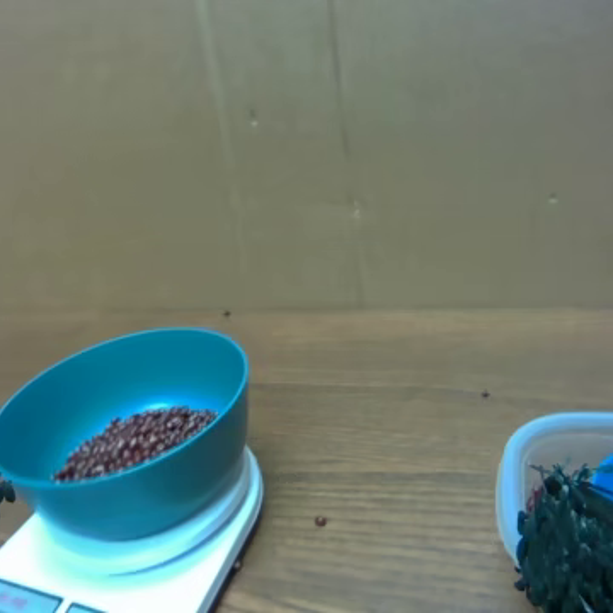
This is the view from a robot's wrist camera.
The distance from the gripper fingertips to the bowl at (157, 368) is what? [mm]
about 348mm
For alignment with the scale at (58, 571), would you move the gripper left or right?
left
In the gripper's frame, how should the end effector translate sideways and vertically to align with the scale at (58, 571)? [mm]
left: 127mm / down: 212mm
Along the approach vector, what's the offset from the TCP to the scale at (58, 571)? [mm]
about 161mm
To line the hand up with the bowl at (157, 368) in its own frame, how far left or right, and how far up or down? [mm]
left: 88mm / down: 154mm
